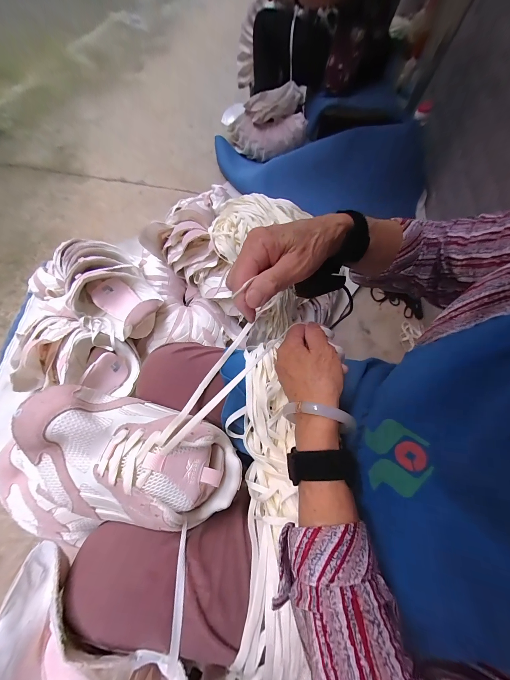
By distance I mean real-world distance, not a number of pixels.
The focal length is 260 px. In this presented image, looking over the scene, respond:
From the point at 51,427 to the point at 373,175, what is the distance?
1689 mm

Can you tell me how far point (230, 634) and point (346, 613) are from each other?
160mm

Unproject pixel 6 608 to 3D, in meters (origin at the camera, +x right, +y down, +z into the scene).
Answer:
(-0.231, 0.249, 0.242)

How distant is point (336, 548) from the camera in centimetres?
17.8

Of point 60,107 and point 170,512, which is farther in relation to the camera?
point 60,107

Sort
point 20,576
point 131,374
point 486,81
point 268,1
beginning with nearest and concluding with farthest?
1. point 20,576
2. point 131,374
3. point 486,81
4. point 268,1

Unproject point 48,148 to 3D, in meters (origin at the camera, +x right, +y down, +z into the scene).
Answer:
(-1.162, -1.079, 1.464)

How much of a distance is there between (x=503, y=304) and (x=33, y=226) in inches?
60.27

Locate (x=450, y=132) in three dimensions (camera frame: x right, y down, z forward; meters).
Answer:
(0.792, -0.842, 1.056)

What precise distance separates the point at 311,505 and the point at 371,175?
164.6 cm

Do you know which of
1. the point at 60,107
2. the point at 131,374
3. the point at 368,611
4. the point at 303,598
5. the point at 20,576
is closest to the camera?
the point at 368,611

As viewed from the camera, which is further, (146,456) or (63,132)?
(63,132)

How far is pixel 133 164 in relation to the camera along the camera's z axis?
1339 millimetres

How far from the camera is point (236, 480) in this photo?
328mm

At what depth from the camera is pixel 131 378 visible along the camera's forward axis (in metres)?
0.689

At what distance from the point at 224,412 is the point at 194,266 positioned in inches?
18.38

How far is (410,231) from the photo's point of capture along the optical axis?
297mm

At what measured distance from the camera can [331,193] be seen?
1563 millimetres

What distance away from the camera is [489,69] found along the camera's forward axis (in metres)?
0.826

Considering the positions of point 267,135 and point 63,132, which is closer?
point 267,135

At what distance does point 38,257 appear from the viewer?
100.1 cm

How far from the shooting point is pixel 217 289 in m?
0.666

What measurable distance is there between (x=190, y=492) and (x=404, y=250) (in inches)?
14.11
